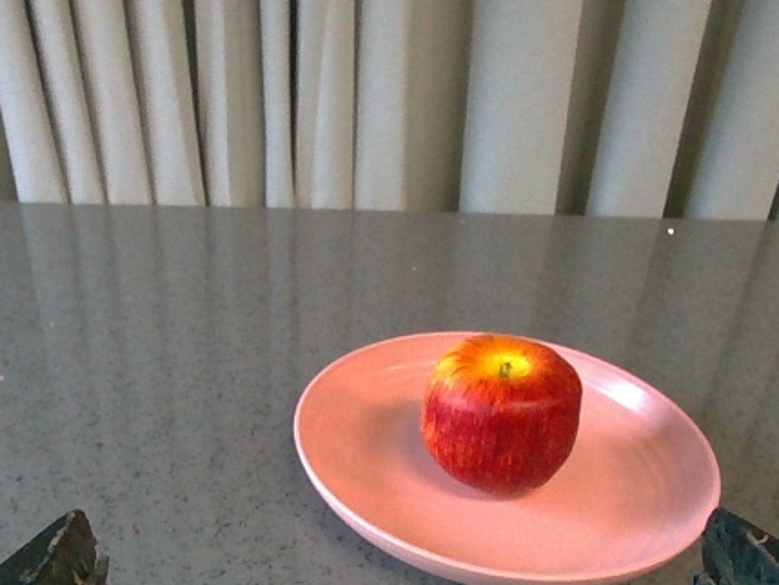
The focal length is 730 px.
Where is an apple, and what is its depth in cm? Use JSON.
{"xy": [500, 402], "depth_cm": 30.2}
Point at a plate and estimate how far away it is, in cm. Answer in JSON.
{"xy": [634, 495], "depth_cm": 33.3}
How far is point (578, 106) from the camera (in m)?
0.685
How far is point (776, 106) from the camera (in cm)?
65.0
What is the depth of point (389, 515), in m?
0.322
